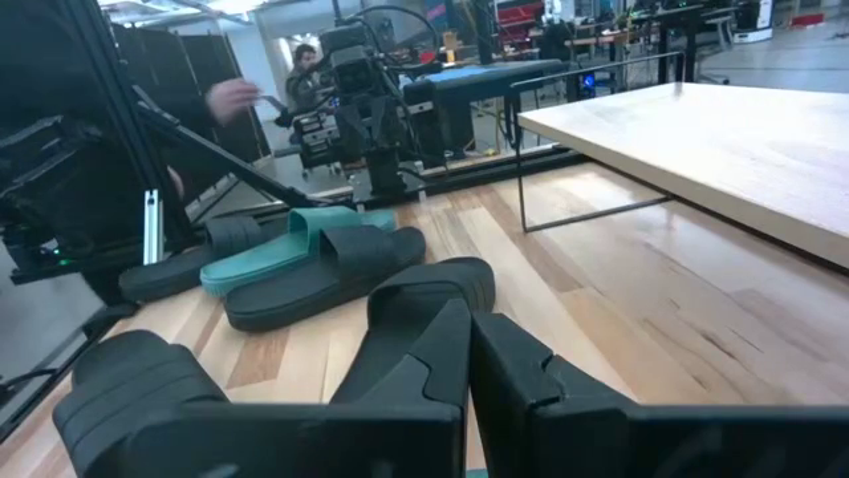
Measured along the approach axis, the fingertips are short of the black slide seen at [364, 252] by 13.3 inches.
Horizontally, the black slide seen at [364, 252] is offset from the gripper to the left.
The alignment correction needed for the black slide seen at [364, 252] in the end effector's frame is 3.1 inches left and 4.8 inches down.
